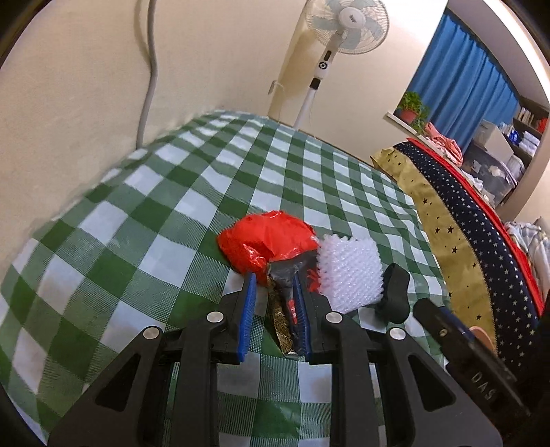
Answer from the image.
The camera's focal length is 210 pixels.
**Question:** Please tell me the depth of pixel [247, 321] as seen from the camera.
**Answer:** approximately 8.2 cm

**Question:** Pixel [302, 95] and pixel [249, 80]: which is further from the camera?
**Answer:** pixel [302, 95]

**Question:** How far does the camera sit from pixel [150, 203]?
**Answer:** approximately 14.8 cm

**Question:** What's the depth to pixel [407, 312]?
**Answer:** approximately 14.9 cm

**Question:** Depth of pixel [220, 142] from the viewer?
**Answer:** approximately 28.1 cm

